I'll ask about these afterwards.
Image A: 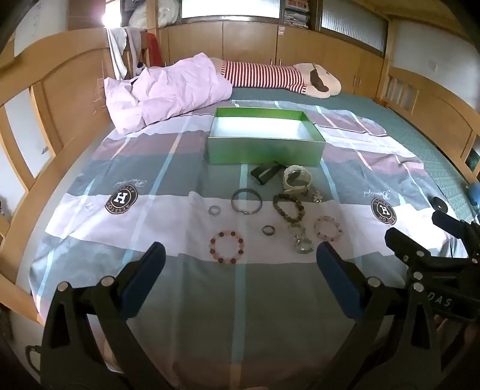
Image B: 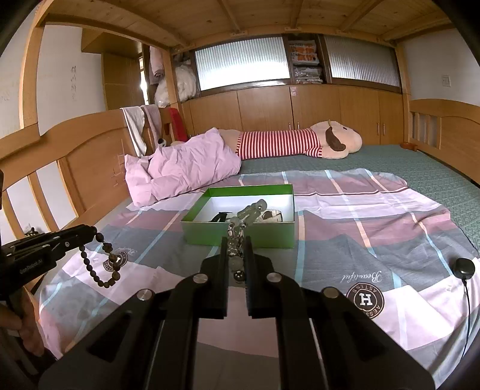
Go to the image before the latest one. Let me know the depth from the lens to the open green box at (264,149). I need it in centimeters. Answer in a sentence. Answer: The distance from the camera to the open green box at (264,149) comes out to 40.5 cm.
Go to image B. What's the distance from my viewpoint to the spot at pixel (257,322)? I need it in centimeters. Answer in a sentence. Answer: Seen from the camera, the spot at pixel (257,322) lies at a depth of 24.8 cm.
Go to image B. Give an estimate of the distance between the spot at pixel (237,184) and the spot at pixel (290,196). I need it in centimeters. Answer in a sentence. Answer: In the real scene, the spot at pixel (237,184) and the spot at pixel (290,196) are separated by 28.2 cm, point to point.
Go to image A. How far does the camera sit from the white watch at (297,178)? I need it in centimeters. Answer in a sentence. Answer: The distance from the camera to the white watch at (297,178) comes out to 40.5 cm.
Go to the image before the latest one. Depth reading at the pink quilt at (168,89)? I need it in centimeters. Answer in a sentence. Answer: The range from the camera to the pink quilt at (168,89) is 59.5 cm.
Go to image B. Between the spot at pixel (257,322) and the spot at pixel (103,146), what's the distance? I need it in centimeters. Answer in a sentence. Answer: The spot at pixel (257,322) and the spot at pixel (103,146) are 83.4 cm apart.
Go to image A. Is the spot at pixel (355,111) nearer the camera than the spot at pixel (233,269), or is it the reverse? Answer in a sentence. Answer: Of the spot at pixel (355,111) and the spot at pixel (233,269), the one in front from the camera's view is the spot at pixel (233,269).
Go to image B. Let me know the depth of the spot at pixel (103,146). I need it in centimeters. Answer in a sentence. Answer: As far as I can tell, the spot at pixel (103,146) is 62.6 cm from the camera.
